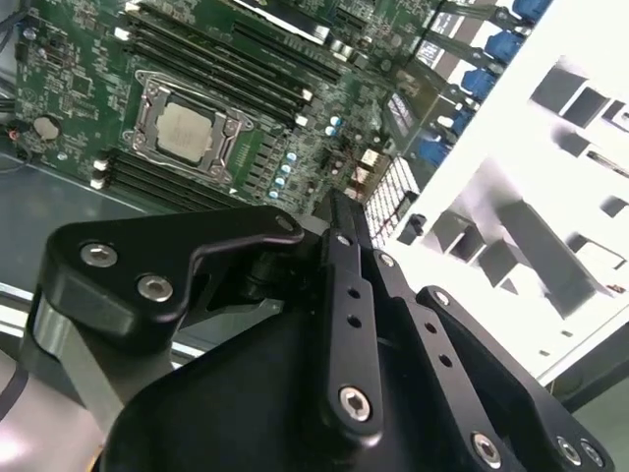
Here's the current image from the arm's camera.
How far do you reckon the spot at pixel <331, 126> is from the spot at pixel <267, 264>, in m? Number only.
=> 0.247
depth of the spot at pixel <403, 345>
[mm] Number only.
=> 93
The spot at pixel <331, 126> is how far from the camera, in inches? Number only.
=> 13.2
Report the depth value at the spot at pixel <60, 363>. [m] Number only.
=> 0.079
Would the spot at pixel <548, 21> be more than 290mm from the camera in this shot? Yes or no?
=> No
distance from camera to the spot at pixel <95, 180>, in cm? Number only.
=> 35.0
